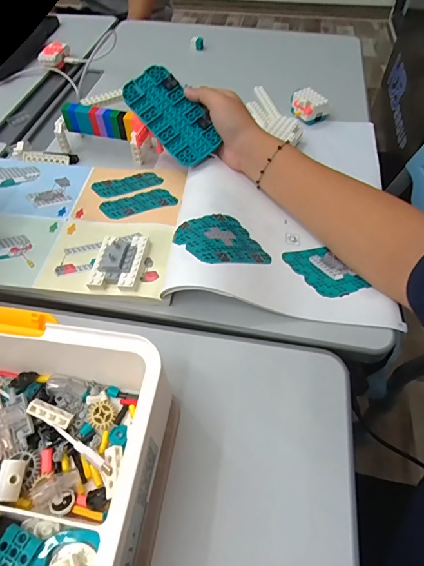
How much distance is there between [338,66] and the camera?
0.721 metres

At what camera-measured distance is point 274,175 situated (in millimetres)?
391

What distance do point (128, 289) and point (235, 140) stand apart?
201mm

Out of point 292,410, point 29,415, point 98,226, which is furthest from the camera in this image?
point 98,226

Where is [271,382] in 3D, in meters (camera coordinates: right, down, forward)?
(0.051, 0.086, 0.310)

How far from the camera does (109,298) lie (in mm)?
351

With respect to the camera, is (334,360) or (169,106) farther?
(169,106)

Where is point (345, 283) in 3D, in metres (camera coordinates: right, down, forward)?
(0.137, 0.001, 0.371)

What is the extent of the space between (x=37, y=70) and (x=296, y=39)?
51.3cm

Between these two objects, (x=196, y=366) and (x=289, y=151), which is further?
(x=289, y=151)

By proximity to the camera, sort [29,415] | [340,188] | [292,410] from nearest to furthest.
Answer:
1. [29,415]
2. [292,410]
3. [340,188]

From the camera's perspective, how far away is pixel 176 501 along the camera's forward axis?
257mm

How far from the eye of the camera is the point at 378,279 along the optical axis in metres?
0.355

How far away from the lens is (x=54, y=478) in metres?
0.252

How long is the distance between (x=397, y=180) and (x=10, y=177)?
0.679 meters

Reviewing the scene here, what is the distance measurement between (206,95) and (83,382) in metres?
0.324

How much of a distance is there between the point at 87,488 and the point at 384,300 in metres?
0.305

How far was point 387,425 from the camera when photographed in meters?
0.919

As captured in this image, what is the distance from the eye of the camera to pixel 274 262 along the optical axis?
37.2 cm

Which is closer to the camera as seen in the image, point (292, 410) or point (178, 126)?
point (292, 410)

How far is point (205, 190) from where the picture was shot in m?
0.403

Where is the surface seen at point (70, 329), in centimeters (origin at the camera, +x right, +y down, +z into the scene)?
(-9.7, 3.2, 24.7)

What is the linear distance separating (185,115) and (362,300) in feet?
0.944
